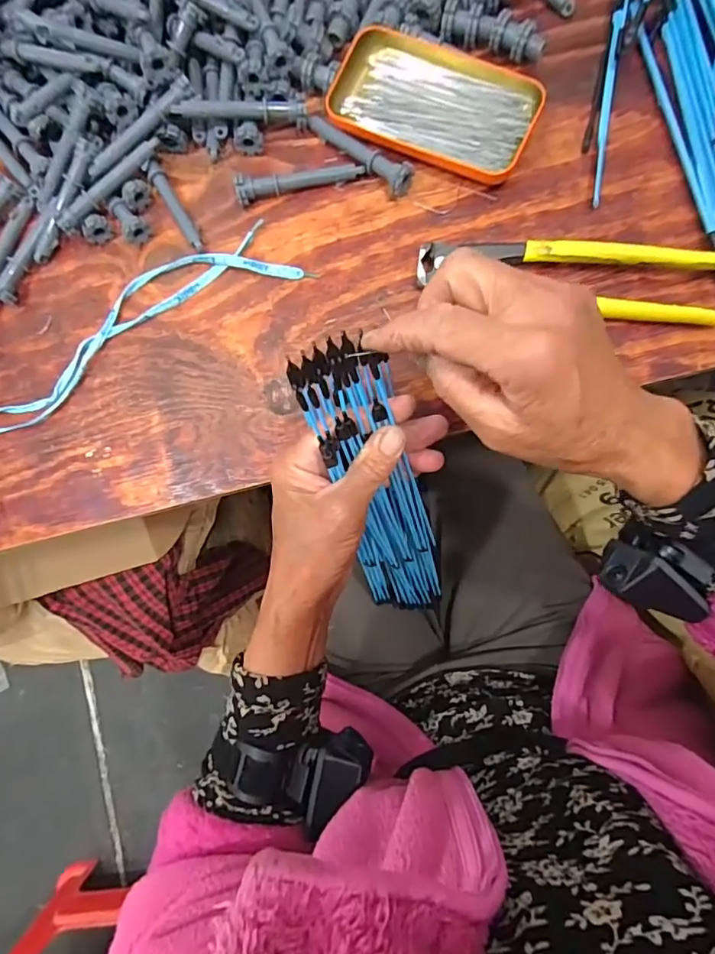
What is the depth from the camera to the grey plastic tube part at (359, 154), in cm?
37.9
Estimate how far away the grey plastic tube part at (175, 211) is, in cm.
39.0
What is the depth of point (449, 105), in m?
0.37
